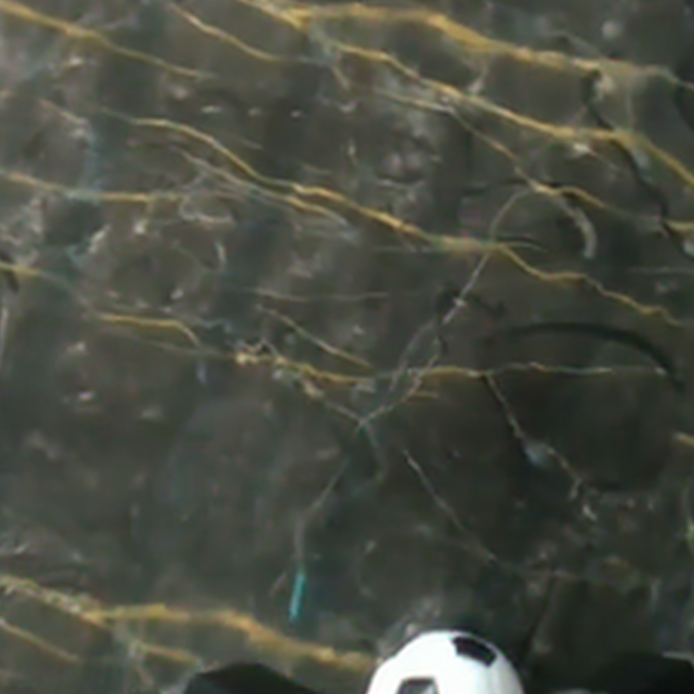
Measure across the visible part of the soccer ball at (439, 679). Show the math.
True size: about 3.2 cm
Edges: (371, 681), (518, 677)
Size in the image = sqrt((518 - 371)^2 + (681 - 677)^2) = 147 px
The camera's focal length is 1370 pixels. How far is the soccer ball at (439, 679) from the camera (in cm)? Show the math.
Depth = focal length * true size / size in the image = 1370 * 3.2 / 147 = 29.8 cm
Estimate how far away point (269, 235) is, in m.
0.32
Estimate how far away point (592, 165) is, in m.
0.32
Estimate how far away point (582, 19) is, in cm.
31.5
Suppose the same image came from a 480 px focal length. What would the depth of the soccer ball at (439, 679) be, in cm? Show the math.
Depth = focal length * true size / size in the image = 480 * 3.2 / 147 = 10.4 cm
